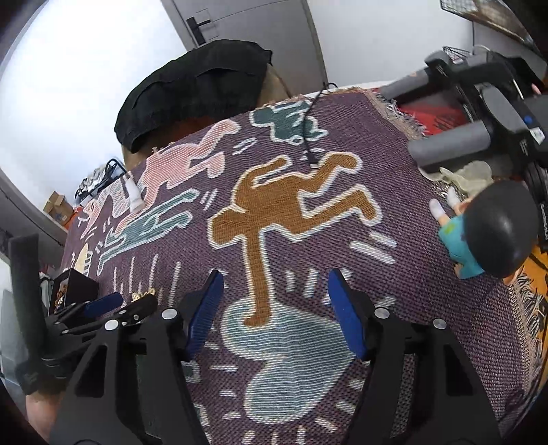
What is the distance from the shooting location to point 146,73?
3.371ft

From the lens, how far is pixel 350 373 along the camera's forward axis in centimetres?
11.5

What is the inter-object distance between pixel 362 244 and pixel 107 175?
6.486 ft

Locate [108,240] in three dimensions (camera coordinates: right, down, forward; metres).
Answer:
(-0.304, 0.038, 0.296)

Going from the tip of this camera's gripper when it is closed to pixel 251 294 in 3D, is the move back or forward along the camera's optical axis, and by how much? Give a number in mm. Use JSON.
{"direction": "forward", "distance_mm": 45}

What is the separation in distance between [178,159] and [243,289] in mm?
277

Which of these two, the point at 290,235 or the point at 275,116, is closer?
the point at 290,235

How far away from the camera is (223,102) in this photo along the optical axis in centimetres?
44.9

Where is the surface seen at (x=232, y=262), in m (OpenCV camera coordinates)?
(-0.041, 0.042, 0.198)

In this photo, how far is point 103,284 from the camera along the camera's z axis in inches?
9.47

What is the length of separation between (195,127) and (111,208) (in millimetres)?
305

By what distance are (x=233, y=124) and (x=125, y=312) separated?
0.313m

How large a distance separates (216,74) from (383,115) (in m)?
0.407

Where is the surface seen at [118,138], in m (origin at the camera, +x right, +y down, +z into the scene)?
(-0.444, -0.232, 0.446)

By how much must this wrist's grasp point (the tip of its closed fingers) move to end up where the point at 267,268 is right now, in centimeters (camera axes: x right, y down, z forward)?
(-0.7, 0.7, 5.6)

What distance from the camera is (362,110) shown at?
0.271 metres

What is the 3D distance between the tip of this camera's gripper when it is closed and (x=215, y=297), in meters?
0.042

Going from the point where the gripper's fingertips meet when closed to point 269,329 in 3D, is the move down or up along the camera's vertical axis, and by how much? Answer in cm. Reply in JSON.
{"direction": "down", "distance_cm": 5.2}

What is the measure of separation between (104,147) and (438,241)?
2136mm

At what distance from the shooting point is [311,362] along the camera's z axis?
0.129 metres

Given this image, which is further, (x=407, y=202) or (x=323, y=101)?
(x=323, y=101)

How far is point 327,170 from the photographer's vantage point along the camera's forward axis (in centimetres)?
22.6

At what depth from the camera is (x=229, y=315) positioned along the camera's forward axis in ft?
0.553

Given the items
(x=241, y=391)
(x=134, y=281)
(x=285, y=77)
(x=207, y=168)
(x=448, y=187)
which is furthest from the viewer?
(x=285, y=77)

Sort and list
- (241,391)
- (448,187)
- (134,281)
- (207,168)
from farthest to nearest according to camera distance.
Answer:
(207,168) → (134,281) → (448,187) → (241,391)

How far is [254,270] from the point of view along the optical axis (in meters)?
0.187

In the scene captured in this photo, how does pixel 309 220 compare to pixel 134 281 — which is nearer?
pixel 309 220
